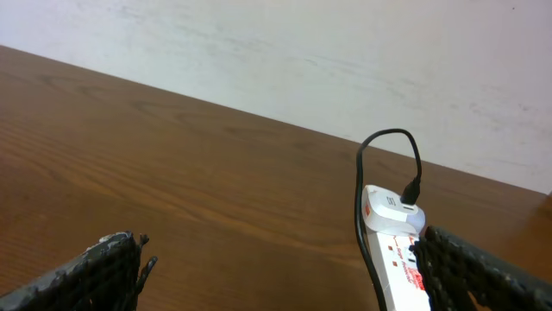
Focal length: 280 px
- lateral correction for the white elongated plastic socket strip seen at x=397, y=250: right 13.9 cm
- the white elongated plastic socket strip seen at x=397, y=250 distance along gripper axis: 17.2 cm
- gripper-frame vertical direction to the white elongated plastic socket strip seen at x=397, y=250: down
